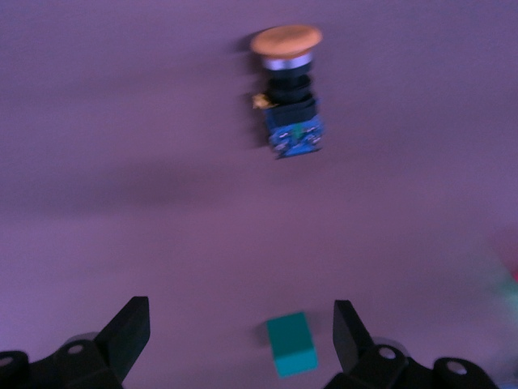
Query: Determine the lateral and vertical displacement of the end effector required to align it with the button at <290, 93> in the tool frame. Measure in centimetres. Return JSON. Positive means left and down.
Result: {"left_cm": -2.8, "down_cm": -12.3}
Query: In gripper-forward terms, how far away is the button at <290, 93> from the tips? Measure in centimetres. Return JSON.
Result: {"result_cm": 3.9}
